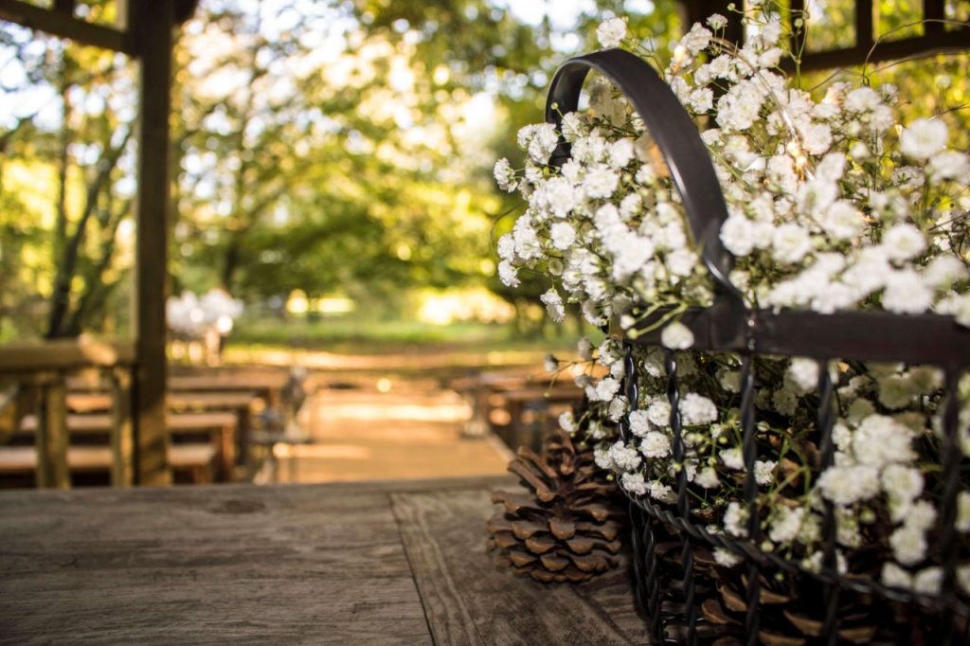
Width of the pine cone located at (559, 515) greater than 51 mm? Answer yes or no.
yes

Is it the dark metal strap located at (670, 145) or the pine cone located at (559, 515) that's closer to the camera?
dark metal strap

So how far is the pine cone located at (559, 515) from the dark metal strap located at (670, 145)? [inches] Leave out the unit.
9.7

